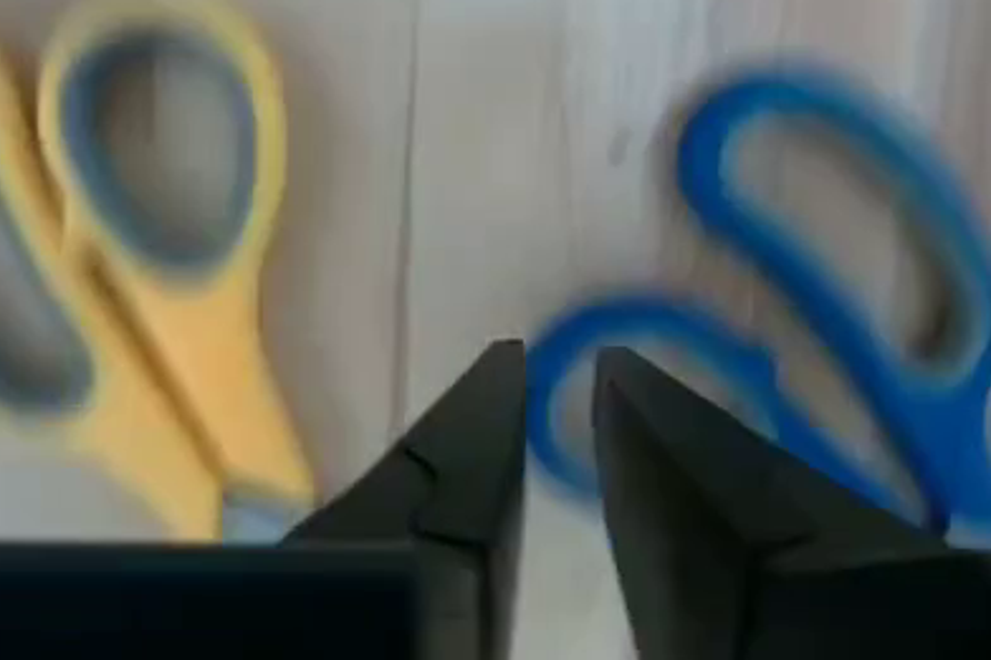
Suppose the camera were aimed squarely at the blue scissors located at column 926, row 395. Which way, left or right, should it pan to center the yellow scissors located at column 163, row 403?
left

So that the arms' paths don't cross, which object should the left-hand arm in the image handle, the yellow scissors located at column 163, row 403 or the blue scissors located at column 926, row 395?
the yellow scissors

